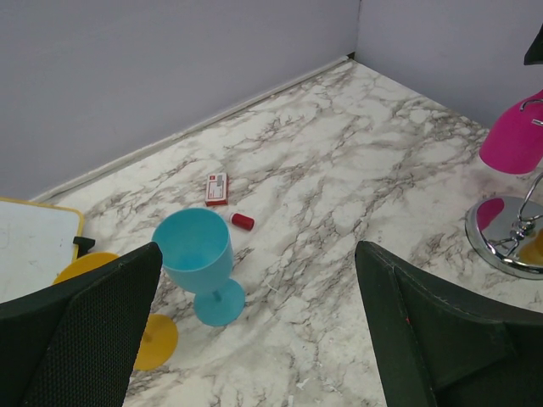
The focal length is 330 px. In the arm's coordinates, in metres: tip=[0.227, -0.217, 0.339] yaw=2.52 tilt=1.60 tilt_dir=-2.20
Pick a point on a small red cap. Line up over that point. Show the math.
Small red cap: pixel (242, 220)
Going straight down, the gripper lands at: (283, 403)
Error right in the image: about -0.060 m
Error up in the image: about 0.264 m
Image right, in the arm's axes = (cos(yaw), sin(yaw)) = (cos(2.52), sin(2.52)) = (-0.813, 0.582)
Image up, in the arm's axes = (-sin(yaw), cos(yaw)) = (-0.582, -0.813)
Move = error right * image right + error up * image up = -0.060 * (-0.813, 0.582) + 0.264 * (-0.582, -0.813) = (-0.105, -0.250) m
New position = tip + move = (0.227, -0.217) + (-0.105, -0.250) = (0.122, -0.467) m
Distance to move = sqrt((-0.105)^2 + (-0.250)^2) = 0.271 m
Lined up before moving (within 0.02 m)? 0.271 >= 0.02, so no
